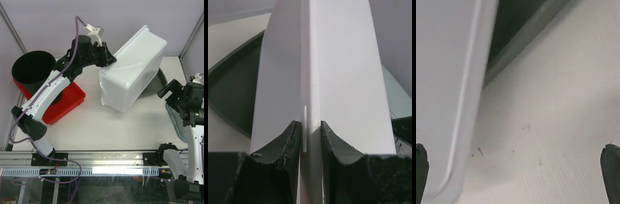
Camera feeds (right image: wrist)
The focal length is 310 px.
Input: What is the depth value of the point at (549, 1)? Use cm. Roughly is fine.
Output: 36cm.
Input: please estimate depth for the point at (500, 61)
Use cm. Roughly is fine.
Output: 40cm.
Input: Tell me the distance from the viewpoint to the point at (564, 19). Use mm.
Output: 383mm.
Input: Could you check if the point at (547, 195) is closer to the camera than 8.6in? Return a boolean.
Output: False
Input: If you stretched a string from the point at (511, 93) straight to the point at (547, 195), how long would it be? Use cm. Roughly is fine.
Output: 14cm.
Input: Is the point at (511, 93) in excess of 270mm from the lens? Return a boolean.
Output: True
